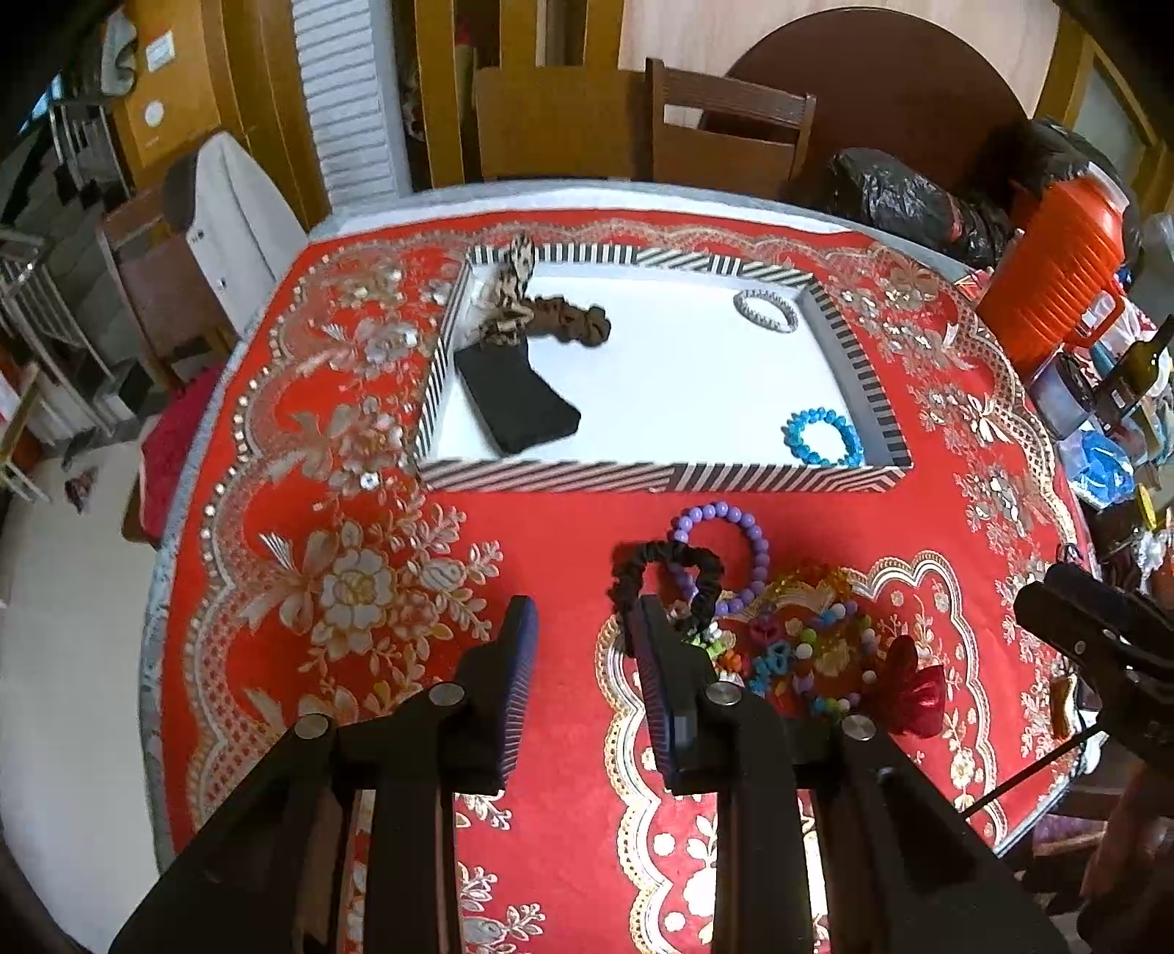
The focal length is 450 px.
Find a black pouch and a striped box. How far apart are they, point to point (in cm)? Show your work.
Black pouch: pixel (519, 409), depth ≈ 27.0 cm
Striped box: pixel (878, 428), depth ≈ 29.4 cm
Difference in the image plane ≈ 26.5 cm
Depth difference = 29.4 - 27.0 = 2.4 cm
Distance = sqrt(difference in the image plane^2 + depth difference^2) = sqrt(26.5^2 + 2.4^2) = 26.6 cm
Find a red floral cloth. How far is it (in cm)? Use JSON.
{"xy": [320, 591], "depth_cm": 23.2}
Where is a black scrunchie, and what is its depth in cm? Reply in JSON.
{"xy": [662, 551], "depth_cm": 24.1}
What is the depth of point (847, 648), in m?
0.233
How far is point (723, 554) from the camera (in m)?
0.259
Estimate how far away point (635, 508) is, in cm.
27.2
